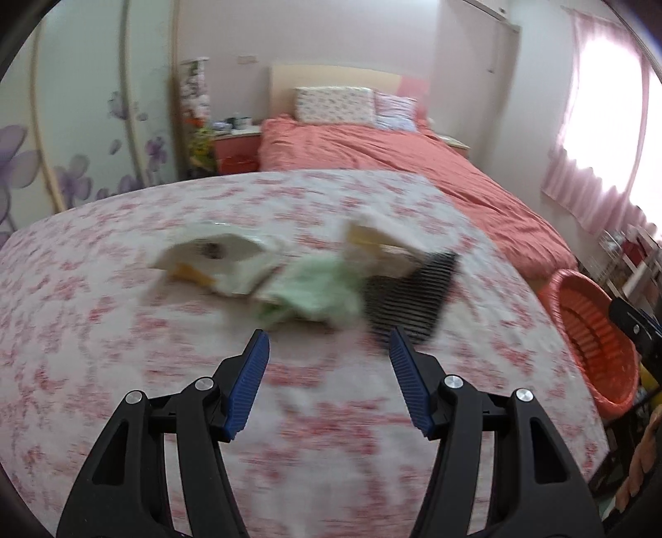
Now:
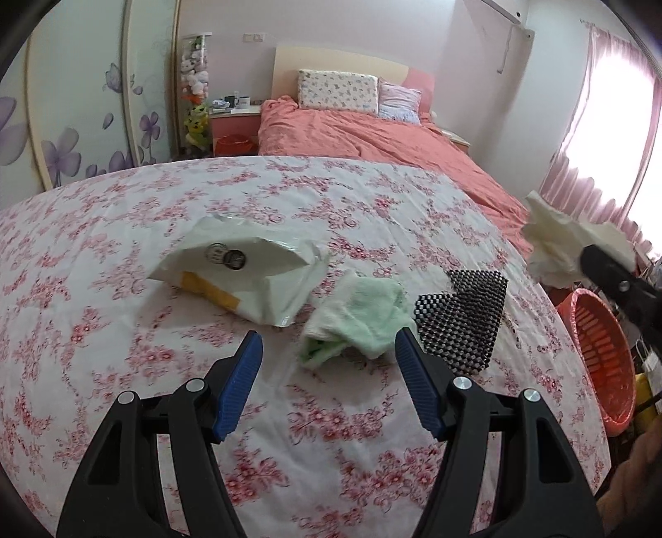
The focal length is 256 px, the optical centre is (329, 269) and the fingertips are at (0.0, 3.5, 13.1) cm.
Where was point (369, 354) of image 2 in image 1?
[308, 314]
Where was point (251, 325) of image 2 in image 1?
[227, 300]
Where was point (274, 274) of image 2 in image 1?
[244, 260]
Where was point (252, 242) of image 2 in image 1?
[225, 237]
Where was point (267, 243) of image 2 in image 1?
[236, 236]
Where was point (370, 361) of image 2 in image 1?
[316, 324]
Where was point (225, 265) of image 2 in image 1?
[206, 256]
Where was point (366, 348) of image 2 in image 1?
[304, 310]
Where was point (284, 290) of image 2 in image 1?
[251, 272]
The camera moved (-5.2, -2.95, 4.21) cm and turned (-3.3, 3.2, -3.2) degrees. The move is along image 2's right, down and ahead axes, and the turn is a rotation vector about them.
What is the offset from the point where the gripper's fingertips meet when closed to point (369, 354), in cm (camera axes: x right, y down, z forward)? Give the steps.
Same point in image 1: (308, 314)
Lens distortion: small
With the camera's turn undone = (308, 314) rotated by (3.3, -3.2, 3.2) degrees = (292, 298)
Disparity in x = 292 - 369 = -77 px
Pixels from centre = 292 - 329 = -37 px
Depth = (focal length · move right - pixels from centre · move ahead) / disparity = (256 · (-5.2) - (-37) · 4.21) / (-77) = (-1331.2 - (-155.77)) / (-77) = -1175.43 / (-77) = 15.3 cm
Right of the camera ≈ 2.5 cm
Down from the camera ≈ 5.2 cm
From the fingertips = (right, down, depth) - fingertips = (2.5, 5.2, 15.3) - (0.0, 3.5, 13.1) = (2.5, 1.7, 2.2) cm
Is that point where the fingertips would close? no
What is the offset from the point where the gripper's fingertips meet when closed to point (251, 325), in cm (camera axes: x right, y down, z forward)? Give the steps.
Same point in image 1: (227, 300)
Lens distortion: small
With the camera's turn undone = (227, 300) rotated by (3.3, -3.2, 3.2) degrees = (209, 279)
Disparity in y = 279 - 325 = -46 px
Pixels from centre = 279 - 269 = 10 px
Depth = (focal length · move down - pixels from centre · move ahead) / disparity = (256 · (-2.95) - 10 · 4.21) / (-46) = (-755.2 - 42.1) / (-46) = -797.3 / (-46) = 17.3 cm
Right of the camera ≈ -5.6 cm
Down from the camera ≈ 3.9 cm
From the fingertips = (right, down, depth) - fingertips = (-5.6, 3.9, 17.3) - (0.0, 3.5, 13.1) = (-5.6, 0.4, 4.2) cm
Is that point where the fingertips would close? no
